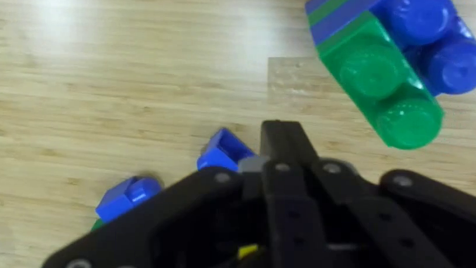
gripper aperture needed for the green block seen at (362, 57) in meters?
0.030 meters

Give the true size of the green block seen at (362, 57) along its longest axis. Measure in meters.
0.066 meters

What's the z-distance of the blue studded plastic brick seen at (135, 189) from the camera in meters?
0.395 meters

Quick one: depth of the green block seen at (362, 57) in meters?
0.200 meters

